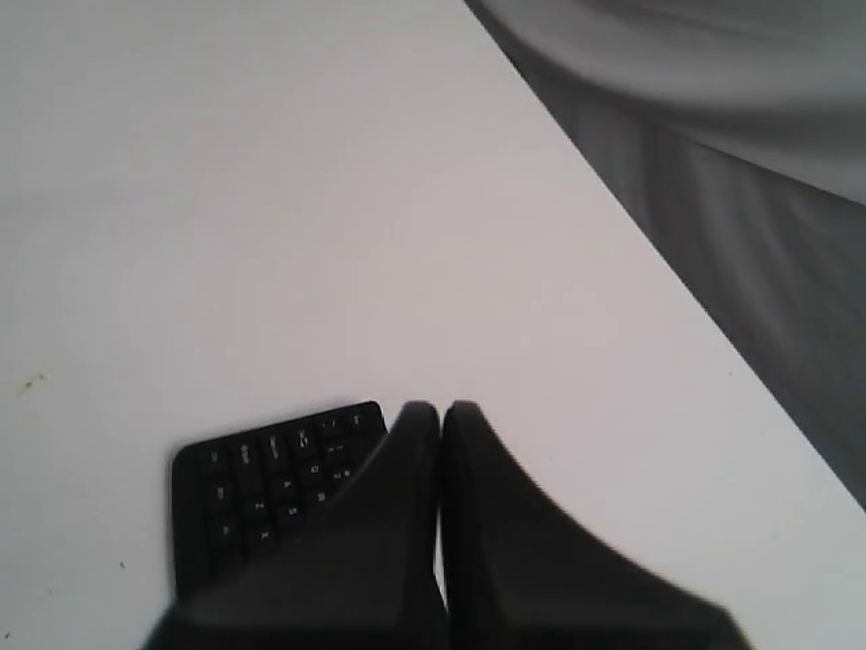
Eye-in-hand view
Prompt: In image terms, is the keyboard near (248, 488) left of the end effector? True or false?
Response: true

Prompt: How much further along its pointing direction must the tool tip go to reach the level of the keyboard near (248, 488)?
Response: 0.259 m

